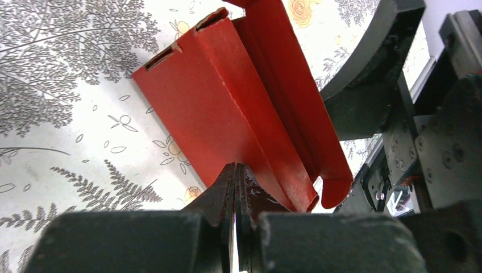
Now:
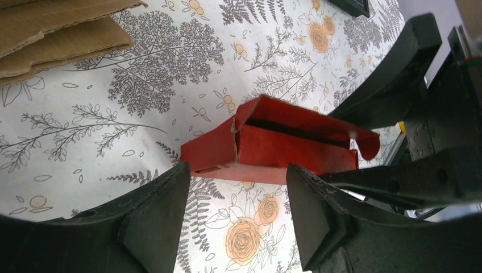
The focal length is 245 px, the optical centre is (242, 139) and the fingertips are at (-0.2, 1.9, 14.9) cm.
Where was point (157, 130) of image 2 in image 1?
[51, 152]
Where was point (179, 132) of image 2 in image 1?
[88, 151]
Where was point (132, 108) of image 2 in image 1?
[7, 126]
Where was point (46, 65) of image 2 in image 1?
out of view
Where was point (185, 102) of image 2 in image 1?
[96, 109]
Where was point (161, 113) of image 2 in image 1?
[58, 128]
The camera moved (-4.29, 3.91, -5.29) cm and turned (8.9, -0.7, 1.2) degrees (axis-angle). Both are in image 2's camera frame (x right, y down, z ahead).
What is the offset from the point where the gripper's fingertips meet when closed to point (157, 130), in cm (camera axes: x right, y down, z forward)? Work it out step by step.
Match in image 1: (51, 152)
Lens distortion: small
With the camera's turn undone = (51, 152) rotated by (-8.9, 0.7, -1.2) degrees = (52, 195)
Parallax in x = 52 − 157 = -105 px
Pixels from centre = 52 − 242 = -190 px
Depth = (focal length × move right − pixels from centre × move ahead) / parallax = (245 × (-4.29) − (-190) × (-5.29)) / (-105) = (-1051.05 − 1005.1) / (-105) = -2056.15 / (-105) = 19.6 cm
Right of the camera = (x − centre x) × depth / focal length = (157 − 242) × 19.6 / 245 = -6.8 cm
Down from the camera = (y − centre y) × depth / focal length = (130 − 139) × 19.6 / 245 = -0.7 cm
Offset = (right, down, depth) − fingertips = (-6.8, -0.7, 19.6) − (-0.2, 1.9, 14.9) = (-6.6, -2.6, 4.7) cm
Would closing now pinch that exact spot? no
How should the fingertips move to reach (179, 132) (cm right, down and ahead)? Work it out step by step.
Match in image 1: (88, 151)
Lens distortion: small
With the camera's turn undone = (88, 151) rotated by (-8.9, 0.7, -1.2) degrees = (90, 193)
Parallax in x = 90 − 179 = -89 px
Pixels from centre = 90 − 242 = -152 px
Depth = (focal length × move right − pixels from centre × move ahead) / parallax = (245 × (-4.29) − (-152) × (-5.29)) / (-89) = (-1051.05 − 804.08) / (-89) = -1855.13 / (-89) = 20.8 cm
Right of the camera = (x − centre x) × depth / focal length = (179 − 242) × 20.8 / 245 = -5.3 cm
Down from the camera = (y − centre y) × depth / focal length = (132 − 139) × 20.8 / 245 = -0.6 cm
Offset = (right, down, depth) − fingertips = (-5.3, -0.6, 20.8) − (-0.2, 1.9, 14.9) = (-5.1, -2.5, 5.9) cm
Would closing now pinch that exact spot? no
